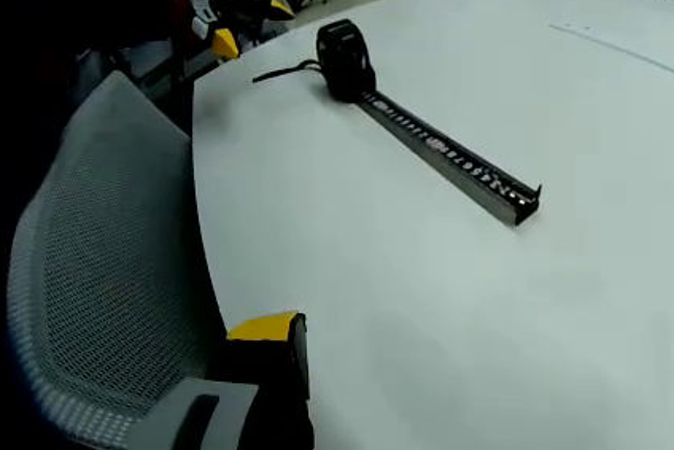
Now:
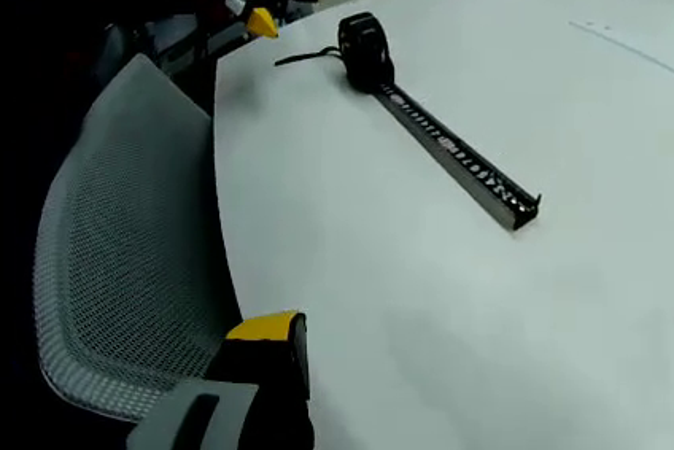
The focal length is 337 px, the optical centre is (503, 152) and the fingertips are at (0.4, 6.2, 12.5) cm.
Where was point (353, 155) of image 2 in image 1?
[338, 162]
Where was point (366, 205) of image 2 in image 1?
[355, 212]
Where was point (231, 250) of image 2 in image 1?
[213, 265]
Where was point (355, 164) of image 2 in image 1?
[341, 172]
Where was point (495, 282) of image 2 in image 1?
[499, 280]
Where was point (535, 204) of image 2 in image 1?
[535, 196]
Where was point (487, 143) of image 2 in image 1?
[477, 143]
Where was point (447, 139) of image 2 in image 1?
[436, 139]
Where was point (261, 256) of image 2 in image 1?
[245, 269]
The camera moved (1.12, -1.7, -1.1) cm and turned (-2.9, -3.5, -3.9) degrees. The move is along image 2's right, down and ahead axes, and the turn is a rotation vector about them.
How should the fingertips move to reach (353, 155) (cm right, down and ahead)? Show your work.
In image 1: (338, 162)
Lens distortion: significant, but it mostly cancels in the depth
Corrected for the turn = (338, 162) rotated by (2.9, 3.5, 3.9) degrees = (363, 135)
Shift in y = 135 - 155 = -20 px
Pixels from centre = 135 - 152 = -17 px
Depth = (focal length * move down - pixels from centre * move ahead) / shift = (337 * (-1.7) - (-17) * (-1.1)) / (-20) = (-572.9 - 18.7) / (-20) = -591.6 / (-20) = 29.6 cm
Right of the camera ~ -14.2 cm
Down from the camera ~ 0.2 cm
Offset = (right, down, depth) - fingertips = (-14.2, 0.2, 29.6) - (0.4, 6.2, 12.5) = (-14.6, -6.0, 17.1) cm
Between the fingers? no
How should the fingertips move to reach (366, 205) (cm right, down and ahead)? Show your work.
In image 1: (355, 212)
Lens distortion: small
Corrected for the turn = (355, 212) rotated by (2.9, 3.5, 3.9) degrees = (377, 184)
Shift in y = 184 - 205 = -21 px
Pixels from centre = 184 - 152 = 32 px
Depth = (focal length * move down - pixels from centre * move ahead) / shift = (337 * (-1.7) - 32 * (-1.1)) / (-21) = (-572.9 - (-35.2)) / (-21) = -537.7 / (-21) = 25.6 cm
Right of the camera ~ -11.2 cm
Down from the camera ~ 4.3 cm
Offset = (right, down, depth) - fingertips = (-11.2, 4.3, 25.6) - (0.4, 6.2, 12.5) = (-11.6, -1.9, 13.1) cm
Between the fingers? no
